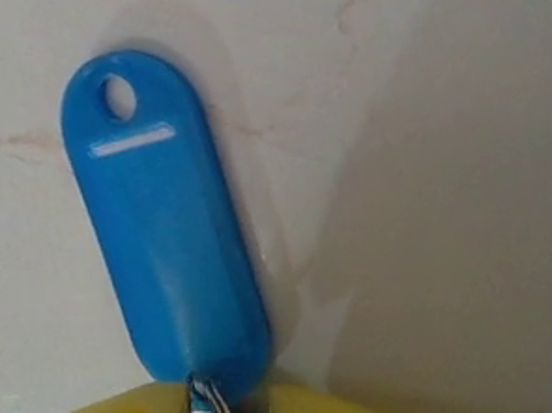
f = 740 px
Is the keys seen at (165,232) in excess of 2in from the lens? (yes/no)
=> yes
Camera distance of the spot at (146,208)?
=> 3.6in
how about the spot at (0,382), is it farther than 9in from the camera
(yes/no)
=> no
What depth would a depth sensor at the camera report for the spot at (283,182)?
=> 3.5in
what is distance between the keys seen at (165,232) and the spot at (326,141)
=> 0.9in
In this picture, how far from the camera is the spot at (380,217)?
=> 3.4in
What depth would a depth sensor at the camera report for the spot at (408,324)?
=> 3.5in
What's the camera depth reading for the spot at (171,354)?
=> 3.8in
